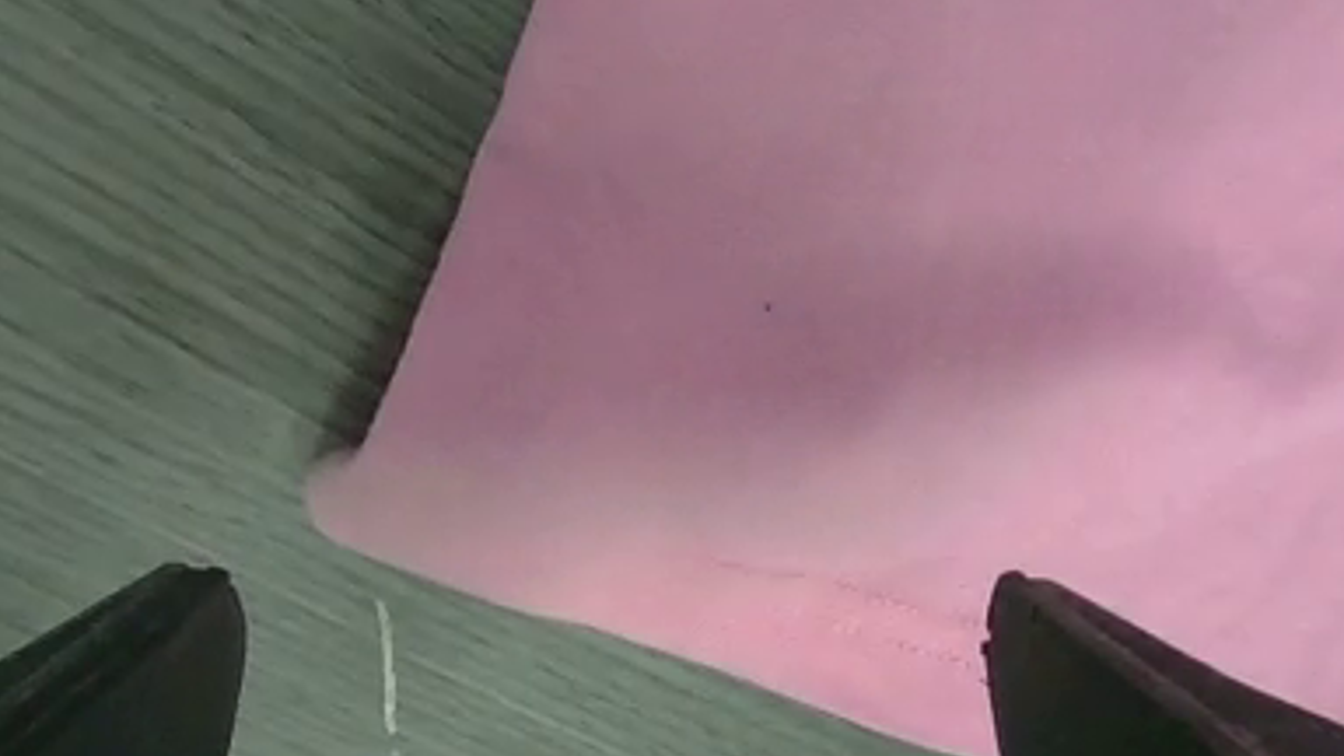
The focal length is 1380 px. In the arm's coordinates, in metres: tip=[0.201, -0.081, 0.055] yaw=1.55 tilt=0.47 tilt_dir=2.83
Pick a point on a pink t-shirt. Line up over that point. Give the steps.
Pink t-shirt: at (1121, 124)
Spot straight below the gripper: (567, 450)
Offset right in the picture ≈ 0.072 m
Offset up in the picture ≈ 0.044 m
Picture right, in the arm's axes = (cos(yaw), sin(yaw)) = (cos(1.55), sin(1.55)) = (0.021, 1.000)
Picture up, in the arm's axes = (-sin(yaw), cos(yaw)) = (-1.000, 0.021)
Move = offset right × picture right + offset up × picture up = 0.072 × (0.021, 1.000) + 0.044 × (-1.000, 0.021) = (-0.042, 0.073) m
New position = tip + move = (0.201, -0.081) + (-0.042, 0.073) = (0.159, -0.008) m
Length of the move = √((-0.042)² + 0.073²) = 0.084 m
Already lined up (within 0.02 m)? 0.084 ≥ 0.02, so no
